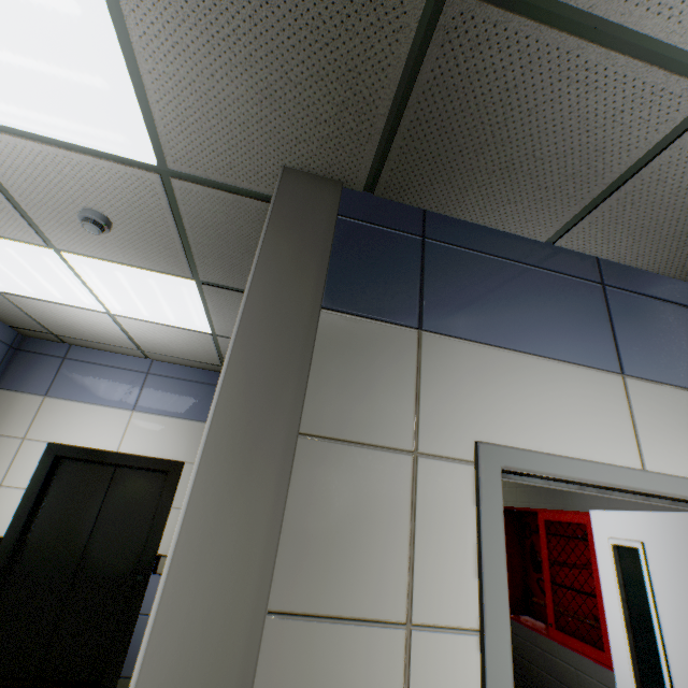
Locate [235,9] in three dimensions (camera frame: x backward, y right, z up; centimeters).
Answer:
(-110, -34, 107)

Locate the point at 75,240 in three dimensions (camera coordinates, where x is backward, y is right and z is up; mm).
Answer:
(-2336, -1821, 704)

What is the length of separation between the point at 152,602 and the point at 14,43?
4551mm

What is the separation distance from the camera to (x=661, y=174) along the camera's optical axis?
4.63 feet

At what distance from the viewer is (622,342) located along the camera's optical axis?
1.67 meters

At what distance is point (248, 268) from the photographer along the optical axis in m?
2.38

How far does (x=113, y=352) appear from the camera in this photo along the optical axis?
14.6ft

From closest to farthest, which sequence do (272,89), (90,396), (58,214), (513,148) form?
(272,89) < (513,148) < (58,214) < (90,396)

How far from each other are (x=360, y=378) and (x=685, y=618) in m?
2.14

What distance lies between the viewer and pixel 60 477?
394 centimetres

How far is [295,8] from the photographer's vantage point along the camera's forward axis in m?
1.08

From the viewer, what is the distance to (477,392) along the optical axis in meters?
1.39

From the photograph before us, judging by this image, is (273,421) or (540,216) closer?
(273,421)

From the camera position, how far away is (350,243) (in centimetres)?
154

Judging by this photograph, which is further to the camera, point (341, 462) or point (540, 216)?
point (540, 216)

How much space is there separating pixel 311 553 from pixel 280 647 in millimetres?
236

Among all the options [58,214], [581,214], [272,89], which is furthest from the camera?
[58,214]

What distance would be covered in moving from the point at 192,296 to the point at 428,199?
2048 millimetres

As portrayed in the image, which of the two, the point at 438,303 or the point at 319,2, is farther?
the point at 438,303

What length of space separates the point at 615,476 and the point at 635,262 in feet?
4.01

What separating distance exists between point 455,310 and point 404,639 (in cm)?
118

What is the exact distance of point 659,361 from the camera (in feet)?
5.49

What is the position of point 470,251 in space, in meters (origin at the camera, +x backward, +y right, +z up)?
(-1.68, 0.62, 0.46)
